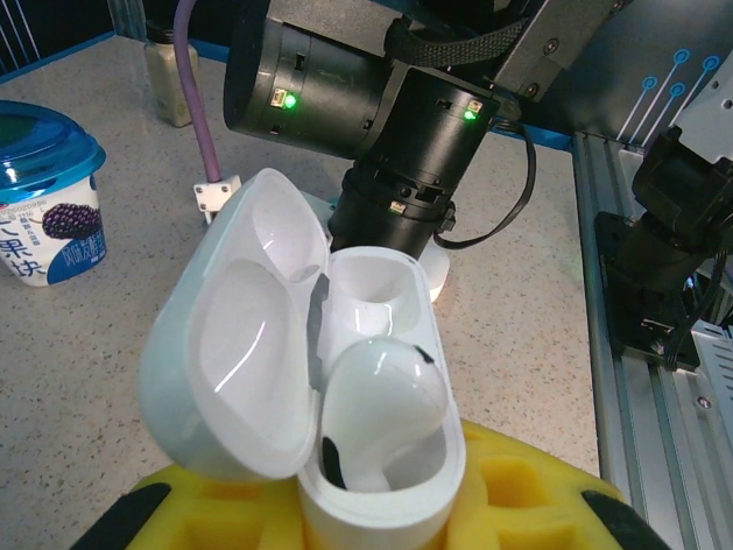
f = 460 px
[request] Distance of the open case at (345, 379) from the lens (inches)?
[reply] Roughly 2.4 inches.
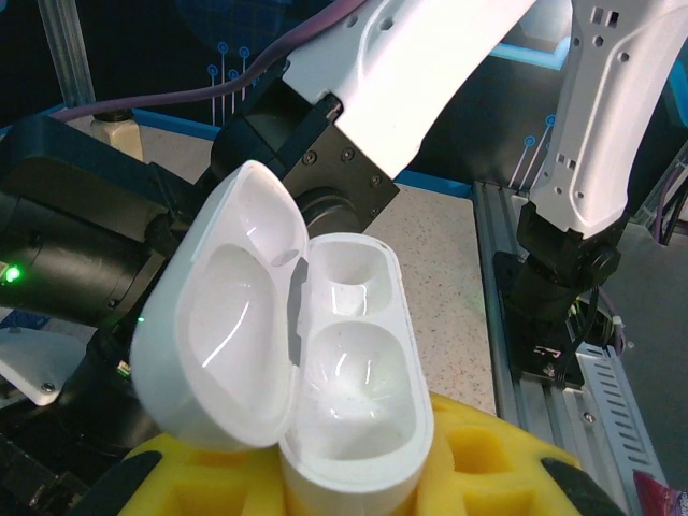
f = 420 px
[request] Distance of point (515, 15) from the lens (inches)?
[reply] Roughly 7.1 inches.
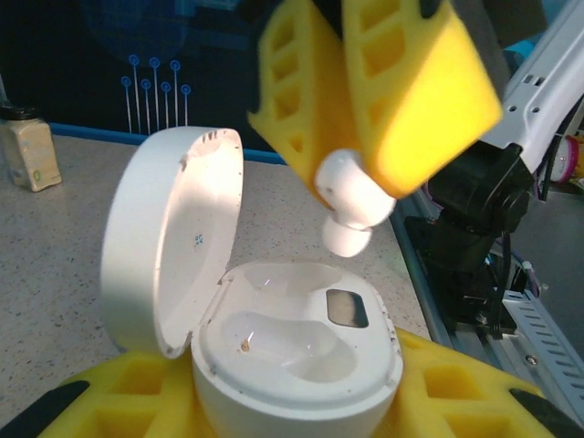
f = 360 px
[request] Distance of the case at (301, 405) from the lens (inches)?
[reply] Roughly 2.0 inches.
